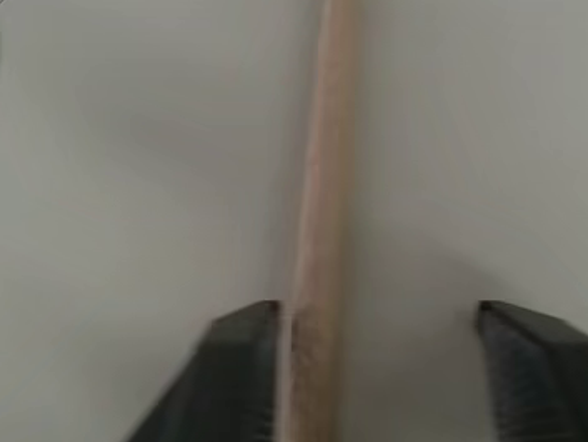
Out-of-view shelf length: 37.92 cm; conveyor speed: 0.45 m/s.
What depth does the camera see the spot at (199, 109) at? Tell me briefly.
Answer: 4.7 inches from the camera.
Distance of the wooden chopstick at pixel (315, 291) from the lens? Answer in a sentence.
Answer: It's roughly 4.0 inches from the lens.
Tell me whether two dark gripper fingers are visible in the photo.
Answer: Yes, two dark fingers are visible at the bottom of the photo.
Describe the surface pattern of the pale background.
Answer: plain and smooth, with soft shading
At what distance from the camera does the spot at (362, 382) appear? Tell me briefly.
Answer: About 3.8 inches.
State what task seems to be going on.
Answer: The gripper seems to be lining up to grasp a long, thin object.
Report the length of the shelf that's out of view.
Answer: 37.92 cm
Let me know the depth of the spot at (313, 227). Answer in a sentence.
Answer: The camera is 4.1 inches from the spot at (313, 227).
